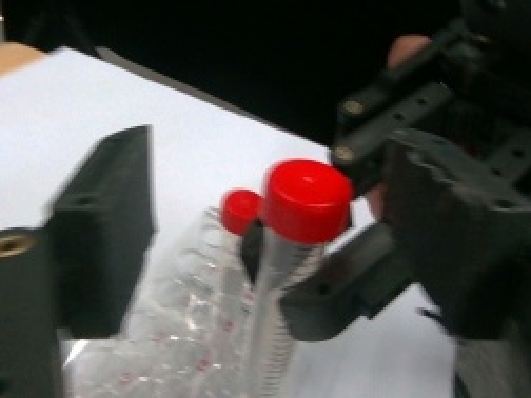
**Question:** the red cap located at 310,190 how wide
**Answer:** approx. 0.020 meters

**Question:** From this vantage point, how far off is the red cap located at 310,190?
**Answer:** approx. 0.110 meters

